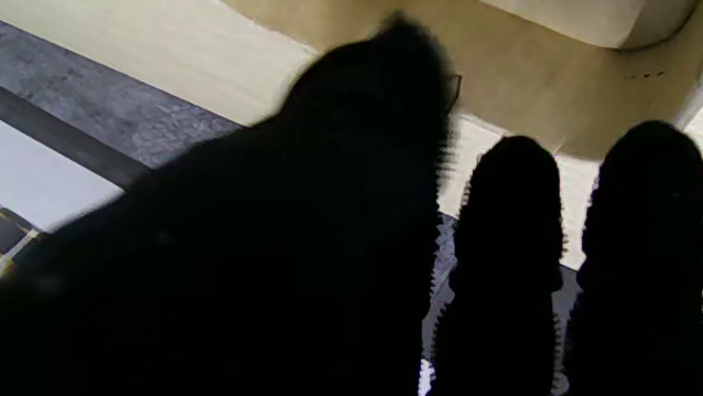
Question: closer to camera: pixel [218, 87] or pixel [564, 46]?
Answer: Pixel [564, 46]

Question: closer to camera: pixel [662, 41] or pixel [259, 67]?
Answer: Pixel [662, 41]

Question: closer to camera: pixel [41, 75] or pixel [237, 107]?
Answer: Pixel [237, 107]

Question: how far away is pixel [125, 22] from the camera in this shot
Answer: 13.9in

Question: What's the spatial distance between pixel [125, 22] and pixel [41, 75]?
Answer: 8.1in

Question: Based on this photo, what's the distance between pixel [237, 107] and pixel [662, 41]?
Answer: 10.6in

